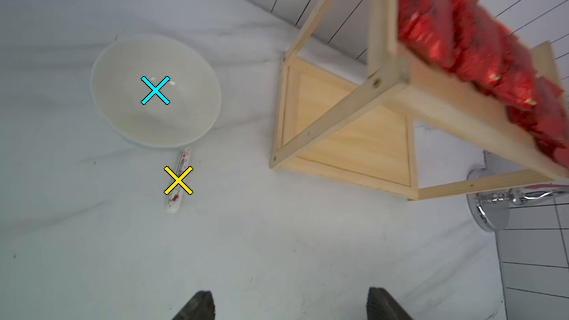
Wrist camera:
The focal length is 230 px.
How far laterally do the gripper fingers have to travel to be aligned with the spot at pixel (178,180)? 128 mm to the left, roughly.
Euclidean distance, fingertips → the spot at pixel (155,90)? Around 284 mm, I'd say.
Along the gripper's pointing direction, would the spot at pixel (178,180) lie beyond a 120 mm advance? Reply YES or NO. YES.
